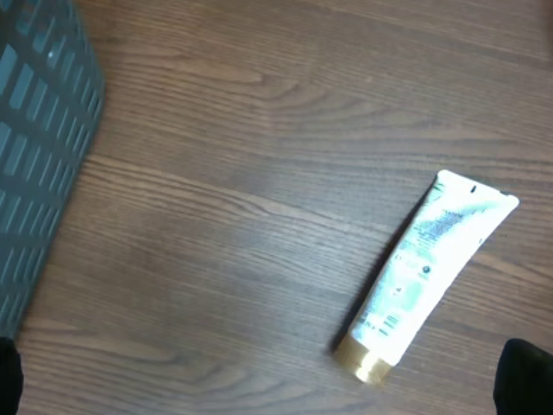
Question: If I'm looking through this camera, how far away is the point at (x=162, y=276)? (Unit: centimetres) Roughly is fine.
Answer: 43

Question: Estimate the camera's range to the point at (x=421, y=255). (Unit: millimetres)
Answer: 401

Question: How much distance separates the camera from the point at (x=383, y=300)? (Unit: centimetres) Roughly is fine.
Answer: 40

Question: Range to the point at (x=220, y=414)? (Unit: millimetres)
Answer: 415

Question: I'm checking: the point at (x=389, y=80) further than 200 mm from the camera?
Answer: Yes

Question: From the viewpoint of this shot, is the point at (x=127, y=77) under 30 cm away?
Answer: No

